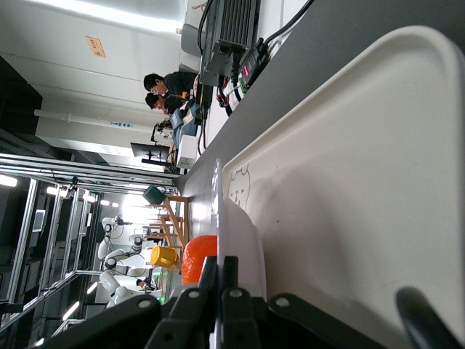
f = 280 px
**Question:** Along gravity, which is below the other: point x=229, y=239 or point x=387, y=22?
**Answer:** Point x=387, y=22.

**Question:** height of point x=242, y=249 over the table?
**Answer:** 4.4 cm.

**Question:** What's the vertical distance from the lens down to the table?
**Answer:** 9.7 cm.

